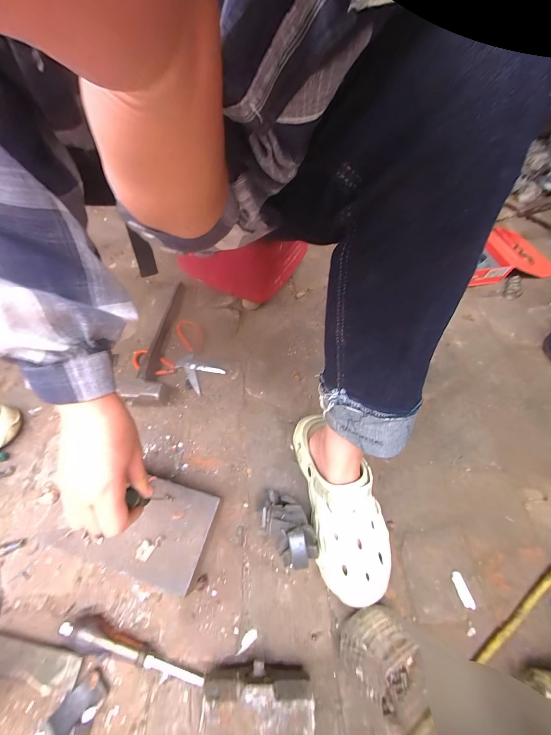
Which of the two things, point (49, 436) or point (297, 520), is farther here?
point (49, 436)

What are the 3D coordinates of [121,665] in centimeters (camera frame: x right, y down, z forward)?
(-19.8, 38.3, 34.9)

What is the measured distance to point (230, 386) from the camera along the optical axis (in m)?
0.567

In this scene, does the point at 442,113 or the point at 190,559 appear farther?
the point at 190,559

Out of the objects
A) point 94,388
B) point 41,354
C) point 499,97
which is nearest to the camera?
point 499,97

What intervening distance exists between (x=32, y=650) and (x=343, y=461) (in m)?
0.455

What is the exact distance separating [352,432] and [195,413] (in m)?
0.324

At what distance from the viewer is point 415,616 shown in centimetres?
38.1

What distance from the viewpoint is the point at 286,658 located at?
360 mm

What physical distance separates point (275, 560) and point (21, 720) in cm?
33.5

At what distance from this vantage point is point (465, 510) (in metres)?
0.457

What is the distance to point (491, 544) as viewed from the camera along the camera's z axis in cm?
42.1

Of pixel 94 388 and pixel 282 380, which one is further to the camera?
pixel 282 380

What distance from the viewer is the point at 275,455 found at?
49.6cm

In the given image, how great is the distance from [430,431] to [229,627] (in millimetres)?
482

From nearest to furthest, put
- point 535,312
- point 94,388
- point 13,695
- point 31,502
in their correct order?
point 94,388 → point 13,695 → point 31,502 → point 535,312

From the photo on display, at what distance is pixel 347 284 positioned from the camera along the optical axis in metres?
0.224

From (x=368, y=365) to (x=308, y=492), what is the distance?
0.285 m

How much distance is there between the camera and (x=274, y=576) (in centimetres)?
40.2

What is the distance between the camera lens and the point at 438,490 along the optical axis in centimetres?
47.9

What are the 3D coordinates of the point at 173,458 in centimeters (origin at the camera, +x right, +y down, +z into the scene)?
(-18.3, 16.2, 48.5)

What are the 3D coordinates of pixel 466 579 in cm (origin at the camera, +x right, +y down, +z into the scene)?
(28.1, 31.1, 39.9)

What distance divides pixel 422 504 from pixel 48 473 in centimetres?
64.0
